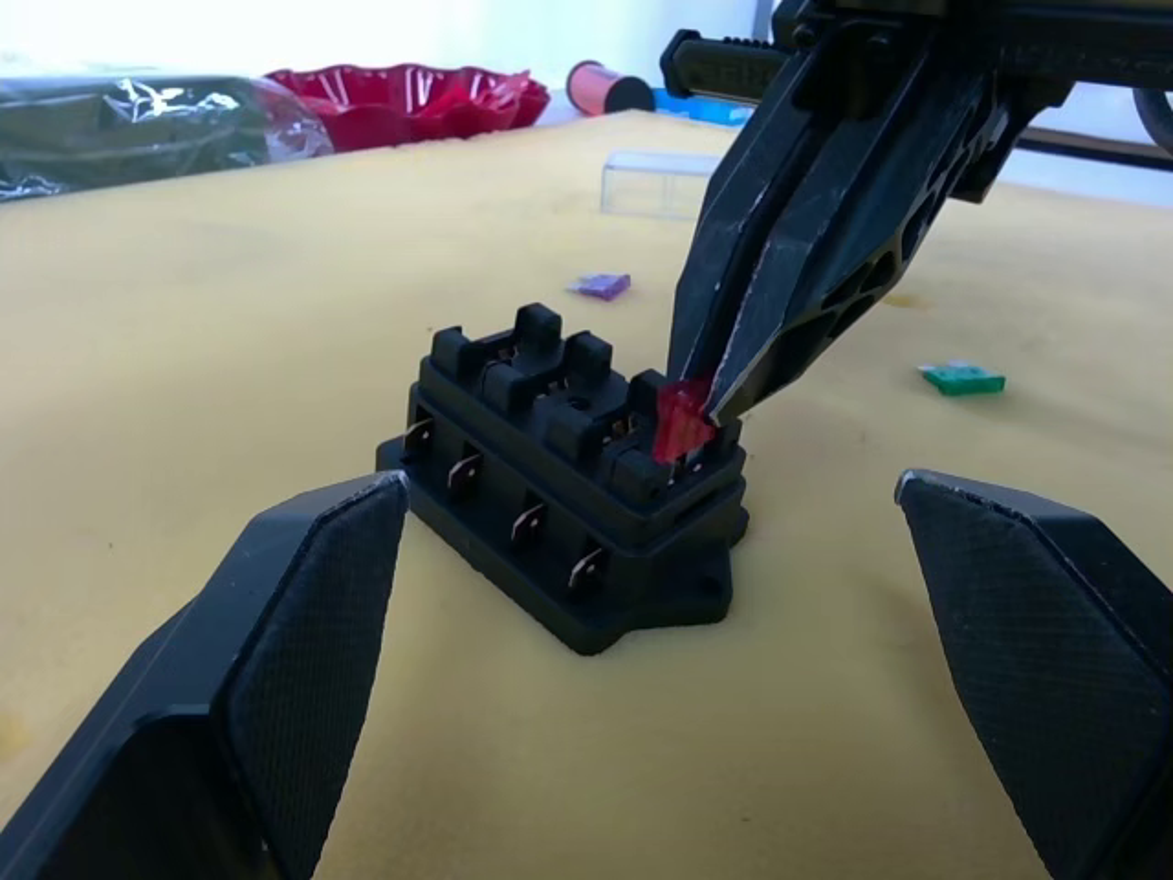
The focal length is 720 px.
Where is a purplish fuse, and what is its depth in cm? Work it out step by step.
Pixel: (600, 286)
Endpoints: (570, 287), (629, 287)
Apparent size = 629 - 570 = 59 px
True size ~ 2.2 cm
Depth = focal length * true size / apparent size = 720 * 2.2 / 59 = 26.8 cm
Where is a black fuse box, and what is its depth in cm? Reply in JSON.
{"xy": [550, 532], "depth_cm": 13.9}
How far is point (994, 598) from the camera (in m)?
0.081
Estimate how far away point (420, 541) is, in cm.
15.2
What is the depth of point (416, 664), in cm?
12.4
